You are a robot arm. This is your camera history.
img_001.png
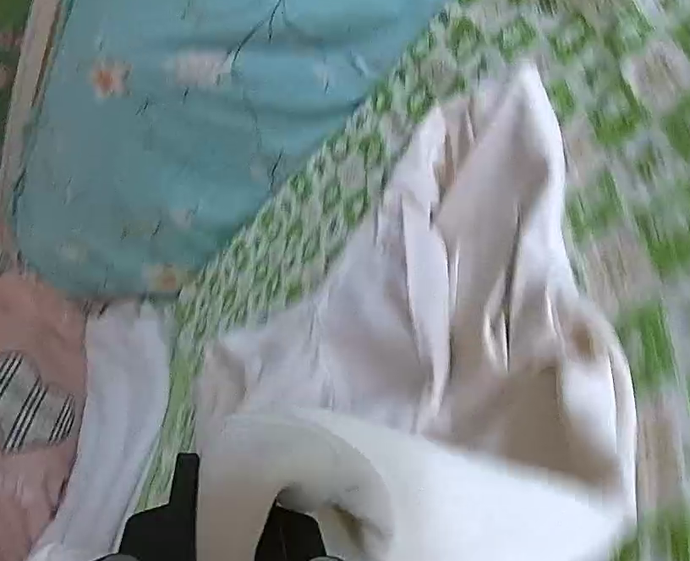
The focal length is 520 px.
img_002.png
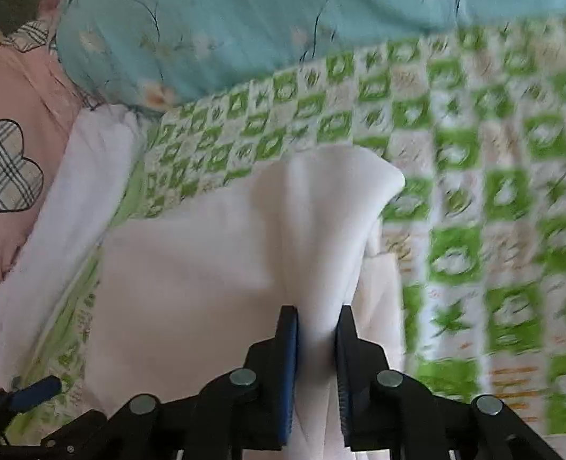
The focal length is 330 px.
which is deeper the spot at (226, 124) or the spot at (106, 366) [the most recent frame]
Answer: spot at (226, 124)
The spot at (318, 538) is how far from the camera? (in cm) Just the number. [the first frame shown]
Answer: 8.7
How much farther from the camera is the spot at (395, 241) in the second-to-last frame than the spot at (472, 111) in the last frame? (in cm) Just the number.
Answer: 11.9
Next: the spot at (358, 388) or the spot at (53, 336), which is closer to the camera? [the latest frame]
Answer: spot at (358, 388)
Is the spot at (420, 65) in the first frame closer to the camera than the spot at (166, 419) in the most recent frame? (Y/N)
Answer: N
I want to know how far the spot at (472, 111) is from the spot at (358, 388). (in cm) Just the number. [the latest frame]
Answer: 26.6
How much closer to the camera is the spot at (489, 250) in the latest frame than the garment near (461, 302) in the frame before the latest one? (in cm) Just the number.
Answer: 12.1
